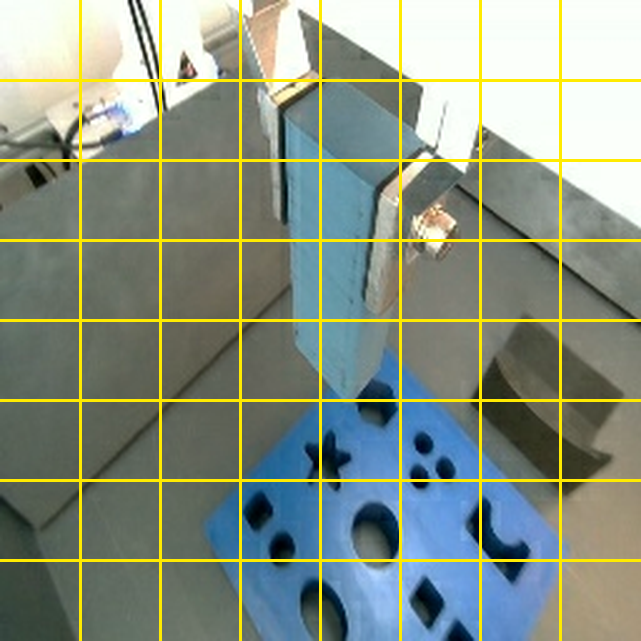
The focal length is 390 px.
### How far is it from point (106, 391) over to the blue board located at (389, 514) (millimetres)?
In the real scene, point (106, 391) and the blue board located at (389, 514) are separated by 299 mm, point to point.

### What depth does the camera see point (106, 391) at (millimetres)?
The photo places point (106, 391) at a depth of 406 mm.

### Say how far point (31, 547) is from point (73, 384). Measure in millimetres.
A straight line from point (31, 547) to point (73, 384) would be 118 mm long.

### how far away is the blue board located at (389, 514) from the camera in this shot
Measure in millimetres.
The distance between the lens and the blue board located at (389, 514) is 356 mm.

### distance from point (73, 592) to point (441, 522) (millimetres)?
The distance separating point (73, 592) and point (441, 522) is roughly 340 mm.

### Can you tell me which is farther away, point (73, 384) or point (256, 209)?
Given point (73, 384) and point (256, 209), the farther one from the lens is point (256, 209).

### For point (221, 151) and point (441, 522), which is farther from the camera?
Of point (221, 151) and point (441, 522), the one farther from the camera is point (221, 151).

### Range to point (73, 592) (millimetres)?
Point (73, 592) sits 359 mm from the camera.

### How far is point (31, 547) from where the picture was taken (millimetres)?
Point (31, 547) sits 366 mm from the camera.

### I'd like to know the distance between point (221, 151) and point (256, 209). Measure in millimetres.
The distance of point (221, 151) from point (256, 209) is about 65 mm.

